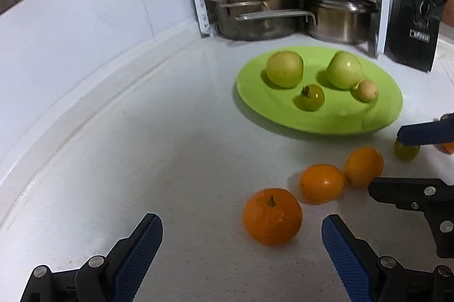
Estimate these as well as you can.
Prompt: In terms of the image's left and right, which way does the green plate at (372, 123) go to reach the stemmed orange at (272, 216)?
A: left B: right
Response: A

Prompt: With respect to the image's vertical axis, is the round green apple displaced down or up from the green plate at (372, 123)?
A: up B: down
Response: A

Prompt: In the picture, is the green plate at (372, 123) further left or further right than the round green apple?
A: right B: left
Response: A

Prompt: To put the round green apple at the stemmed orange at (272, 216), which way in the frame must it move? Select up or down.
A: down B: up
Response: A

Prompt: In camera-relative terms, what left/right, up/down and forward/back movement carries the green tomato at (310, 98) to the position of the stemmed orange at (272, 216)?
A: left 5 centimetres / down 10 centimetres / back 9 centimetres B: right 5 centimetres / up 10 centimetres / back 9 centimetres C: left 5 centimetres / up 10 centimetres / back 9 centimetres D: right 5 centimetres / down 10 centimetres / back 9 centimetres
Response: A

